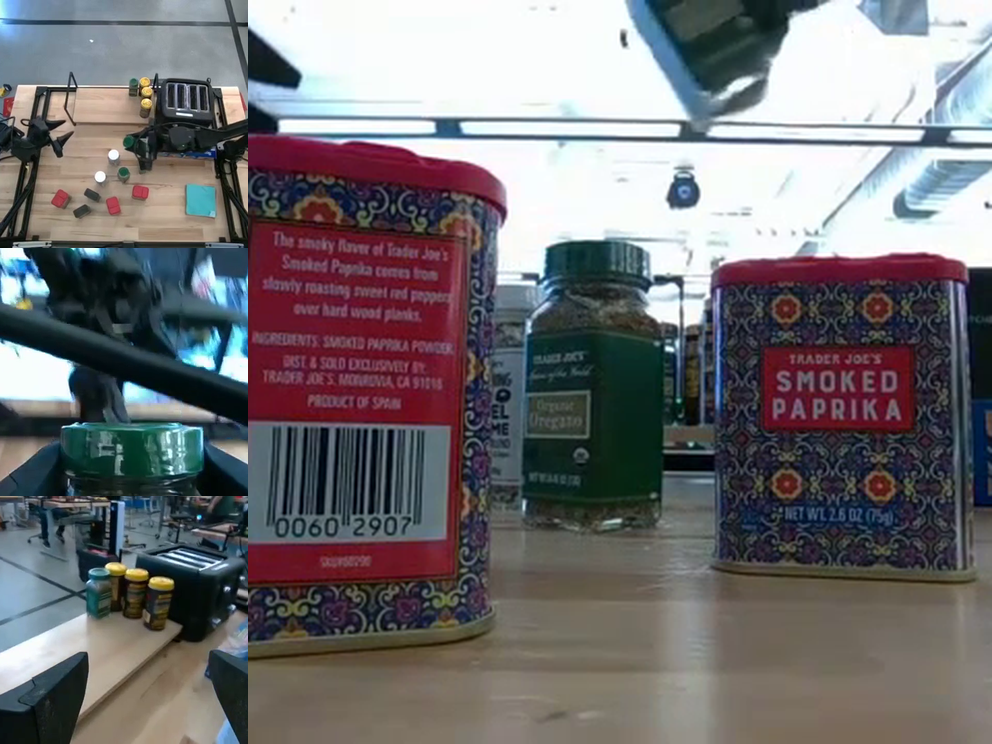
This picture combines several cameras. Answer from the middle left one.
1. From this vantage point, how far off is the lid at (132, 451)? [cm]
7.2 cm
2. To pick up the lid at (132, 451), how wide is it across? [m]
0.013 m
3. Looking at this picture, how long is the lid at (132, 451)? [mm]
38 mm
